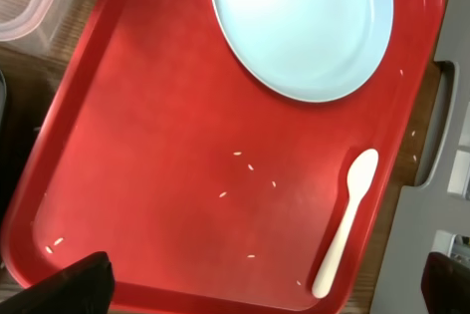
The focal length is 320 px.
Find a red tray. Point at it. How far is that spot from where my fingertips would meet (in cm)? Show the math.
Where the fingertips would meet: at (267, 268), depth ≈ 9.5 cm
Red tray: at (130, 154), depth ≈ 24.1 cm
Forward = object depth - fingertip depth = 24.1 - 9.5 = 14.6 cm
Right of the fingertips ≈ -10.3 cm
Down from the fingertips ≈ -3.4 cm
Straight-line distance = sqrt(forward^2 + right^2 + down^2) = sqrt(14.6^2 + (-10.3)^2 + (-3.4)^2) = 18.2 cm
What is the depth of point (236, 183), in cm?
28.0
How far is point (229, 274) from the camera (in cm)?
28.4
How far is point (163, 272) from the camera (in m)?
0.258
